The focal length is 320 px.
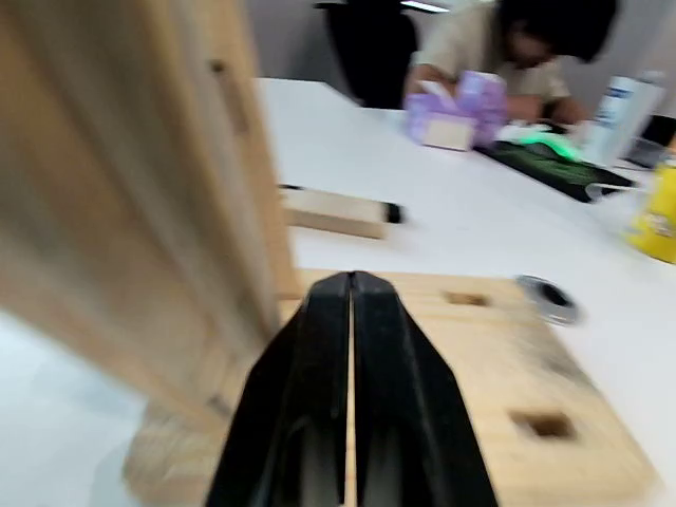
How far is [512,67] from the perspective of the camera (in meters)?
0.92

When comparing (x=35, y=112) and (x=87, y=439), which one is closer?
(x=35, y=112)

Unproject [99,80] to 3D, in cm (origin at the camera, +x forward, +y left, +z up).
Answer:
(6.1, 4.6, 3.6)

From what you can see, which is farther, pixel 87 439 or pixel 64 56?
pixel 87 439

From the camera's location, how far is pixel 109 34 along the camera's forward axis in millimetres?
57

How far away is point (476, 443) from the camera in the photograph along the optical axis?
0.06m

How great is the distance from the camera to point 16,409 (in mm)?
156

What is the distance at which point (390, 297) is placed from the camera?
7.6 cm

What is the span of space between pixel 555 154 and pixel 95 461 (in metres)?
0.90

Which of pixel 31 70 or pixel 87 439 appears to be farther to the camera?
pixel 87 439

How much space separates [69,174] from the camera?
6.6 cm

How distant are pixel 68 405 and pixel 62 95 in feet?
0.55

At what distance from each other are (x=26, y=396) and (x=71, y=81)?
182mm

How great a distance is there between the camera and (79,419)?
15.7 cm

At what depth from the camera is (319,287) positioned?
80 mm

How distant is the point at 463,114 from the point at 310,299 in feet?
2.21

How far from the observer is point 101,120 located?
2.55 inches

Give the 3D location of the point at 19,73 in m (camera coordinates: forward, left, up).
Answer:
(0.053, 0.055, 0.034)

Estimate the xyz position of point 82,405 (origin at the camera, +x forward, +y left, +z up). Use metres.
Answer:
(0.163, 0.132, -0.069)

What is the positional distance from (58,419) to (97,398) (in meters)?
0.02

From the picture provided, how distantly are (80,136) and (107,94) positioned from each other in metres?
0.01
